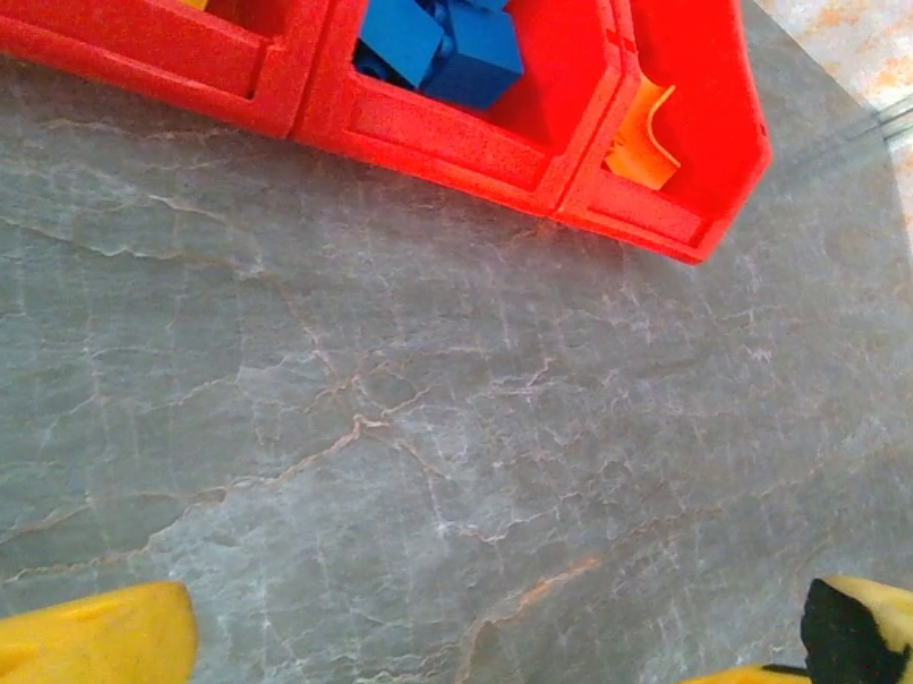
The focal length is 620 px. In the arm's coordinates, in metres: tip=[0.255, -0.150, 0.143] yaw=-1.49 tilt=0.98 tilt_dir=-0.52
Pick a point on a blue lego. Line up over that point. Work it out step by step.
Blue lego: at (479, 67)
Going straight down, the gripper lands at: (223, 593)
Error right in the image ~ 0.074 m
Error up in the image ~ 0.221 m
Image right, in the arm's axes = (cos(yaw), sin(yaw)) = (cos(-1.49), sin(-1.49)) = (0.081, -0.997)
Image up, in the arm's axes = (-sin(yaw), cos(yaw)) = (0.997, 0.081)
Move = error right * image right + error up * image up = 0.074 * (0.081, -0.997) + 0.221 * (0.997, 0.081) = (0.226, -0.056) m
Goal = tip + move = (0.255, -0.150) + (0.226, -0.056) = (0.481, -0.206) m
Distance to move = sqrt(0.226**2 + (-0.056)**2) = 0.233 m
Lined up before moving (within 0.02 m)? 0.233 >= 0.02, so no
